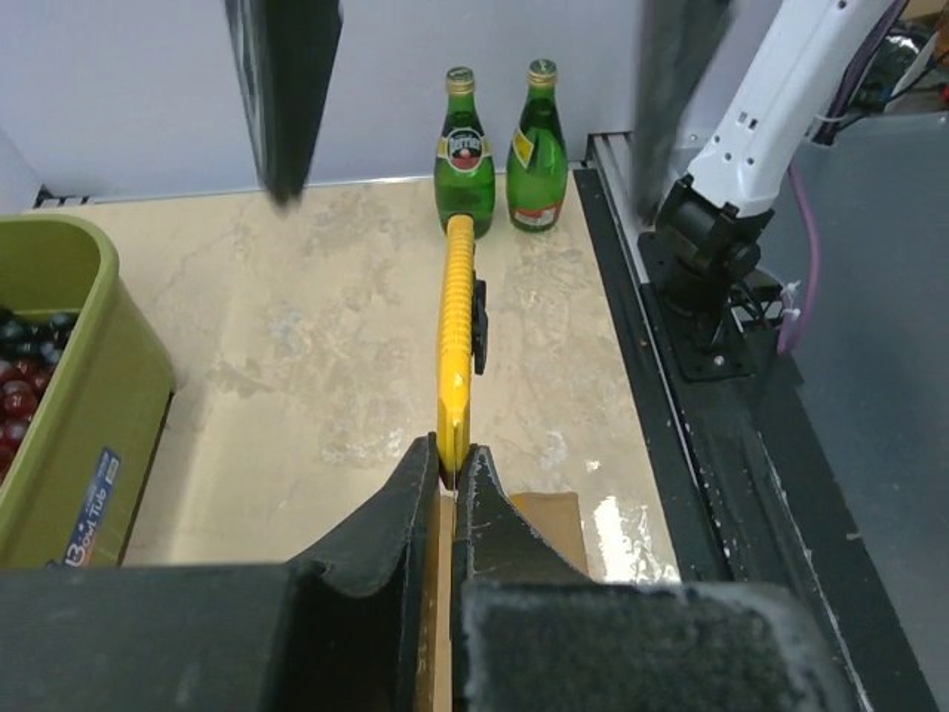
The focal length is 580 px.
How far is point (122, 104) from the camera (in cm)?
68.6
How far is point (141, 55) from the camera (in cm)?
64.4
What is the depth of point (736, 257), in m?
0.493
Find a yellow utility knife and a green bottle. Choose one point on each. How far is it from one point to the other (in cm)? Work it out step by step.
Yellow utility knife: pixel (463, 318), depth ~ 15.3 cm
Green bottle: pixel (539, 152), depth ~ 59.8 cm
Difference in the image plane ~ 21.4 cm
Depth difference = 59.8 - 15.3 = 44.5 cm
Total distance = sqrt(difference in the image plane**2 + depth difference**2) = sqrt(21.4**2 + 44.5**2) = 49.4 cm
